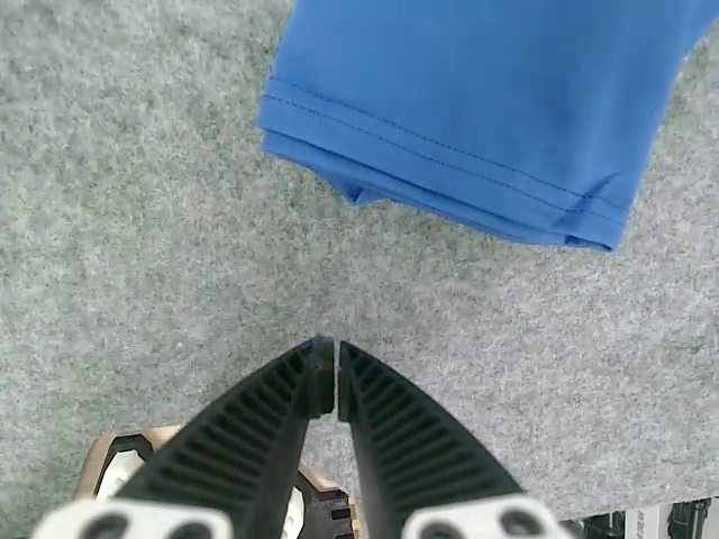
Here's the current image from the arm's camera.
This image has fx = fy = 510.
[request] Of the spot at <56, 378> and the blue shirt near <482, 100>, which has the smaller depth?
[reply] The blue shirt near <482, 100>
[request] Of the spot at <412, 411> and the spot at <305, 490>, which has the smaller depth?
[reply] The spot at <412, 411>
[request] Of the spot at <552, 283> and the spot at <465, 164>, which has the smaller depth?
[reply] The spot at <465, 164>
[request] Is the spot at <658, 60> nearer than 300 mm to the camera or not? Answer yes or no.
[reply] Yes
[request] From this vantage point, how far off is the spot at <637, 99>?
[reply] 182 mm
